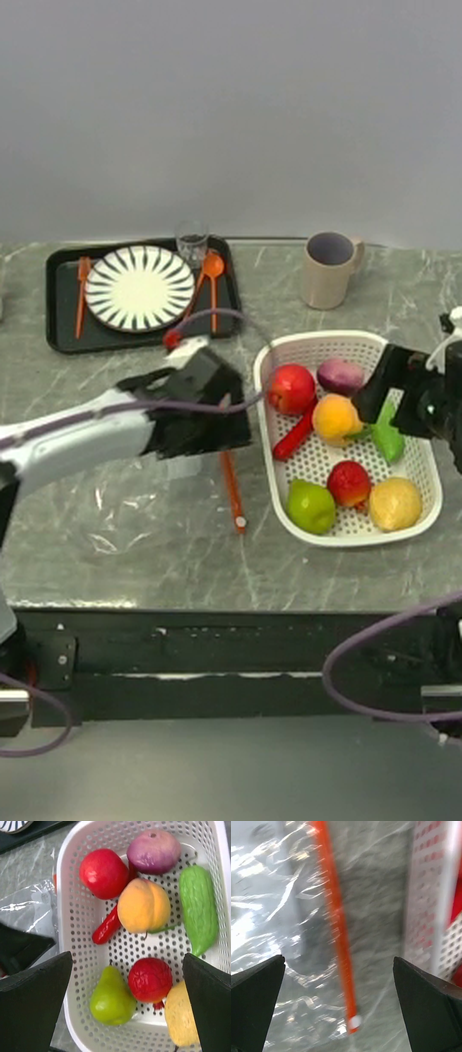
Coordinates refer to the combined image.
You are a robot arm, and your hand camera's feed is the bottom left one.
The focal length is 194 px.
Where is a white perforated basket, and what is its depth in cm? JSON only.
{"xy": [70, 879], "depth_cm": 29.5}
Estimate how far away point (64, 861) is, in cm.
29.0
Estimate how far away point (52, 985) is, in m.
0.116
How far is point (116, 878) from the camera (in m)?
0.288
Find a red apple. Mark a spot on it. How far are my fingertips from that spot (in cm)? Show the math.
Where the fingertips would meet: pixel (125, 956), depth: about 14.9 cm
Red apple: pixel (103, 873), depth: about 28.3 cm
Ahead = object depth - fingertip depth = 28.3 - 14.9 = 13.4 cm
Right of the fingertips: about -3.7 cm
Down from the fingertips: about -10.5 cm
Total distance = sqrt(ahead^2 + right^2 + down^2) = sqrt(13.4^2 + (-3.7)^2 + (-10.5)^2) = 17.4 cm
